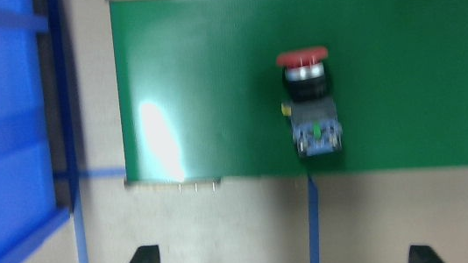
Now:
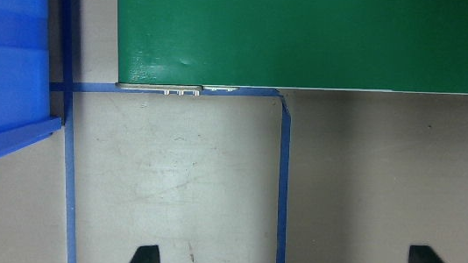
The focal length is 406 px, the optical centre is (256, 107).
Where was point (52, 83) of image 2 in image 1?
[55, 174]
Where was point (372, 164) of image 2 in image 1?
[410, 230]
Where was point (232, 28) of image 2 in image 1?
[248, 114]
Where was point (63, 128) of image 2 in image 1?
[72, 217]
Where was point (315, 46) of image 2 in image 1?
[343, 127]
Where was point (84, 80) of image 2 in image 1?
[90, 166]
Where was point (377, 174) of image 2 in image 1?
[416, 241]
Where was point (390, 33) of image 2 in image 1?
[426, 105]
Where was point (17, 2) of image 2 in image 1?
[8, 104]
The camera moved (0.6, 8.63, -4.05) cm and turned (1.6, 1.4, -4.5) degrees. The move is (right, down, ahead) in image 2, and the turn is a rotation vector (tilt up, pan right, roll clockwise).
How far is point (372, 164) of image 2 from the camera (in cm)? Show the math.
Same point in image 1: (410, 230)
Lens distortion: small
Without the rotation = (410, 230) rotated by (-1.6, -1.4, 4.5) degrees = (390, 253)
Parallax in y = 253 - 164 = 89 px
Pixels from centre = 253 - 107 = 146 px
Depth = (focal length * move down - pixels from centre * move ahead) / parallax = (406 * 8.63 - 146 * (-4.05)) / 89 = (3503.78 - (-591.3)) / 89 = 4095.08 / 89 = 46.0 cm
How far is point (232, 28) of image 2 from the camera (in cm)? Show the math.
Same point in image 1: (248, 114)
Lens distortion: small
Without the rotation = (248, 114) rotated by (-1.6, -1.4, 4.5) degrees = (237, 124)
Parallax in y = 124 - 28 = 96 px
Pixels from centre = 124 - 107 = 17 px
Depth = (focal length * move down - pixels from centre * move ahead) / parallax = (406 * 8.63 - 17 * (-4.05)) / 96 = (3503.78 - (-68.85)) / 96 = 3572.63 / 96 = 37.2 cm
